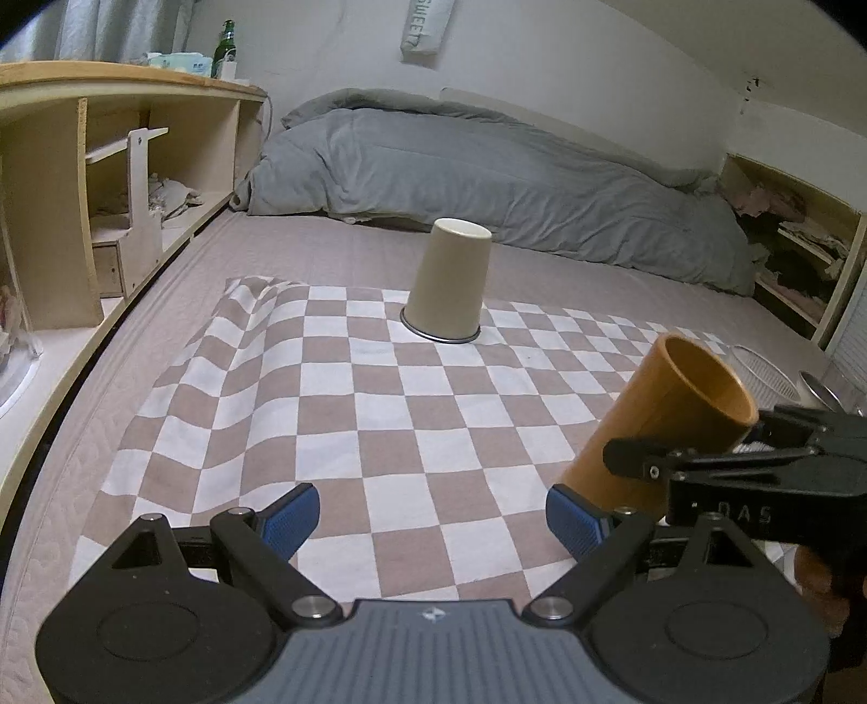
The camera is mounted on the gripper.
In the OpenGL convention, where the camera looks down the negative z axis, which object has a z value nearer to zero, the beige cup seen at column 444, row 306 or the brown cup seen at column 684, row 397?
Answer:
The brown cup.
Would the camera flash's light be weaker by the time it reached the beige cup seen at column 444, row 306 than at the brown cup seen at column 684, row 397?
Answer:
Yes.
If the brown cup seen at column 684, row 397 tows the beige cup seen at column 444, row 306 behind it, which way is the pair heading in the image, right or left?
Answer:
Right.
Which side of the photo is the brown cup seen at column 684, row 397 not on, right or left?
Answer:
Left.
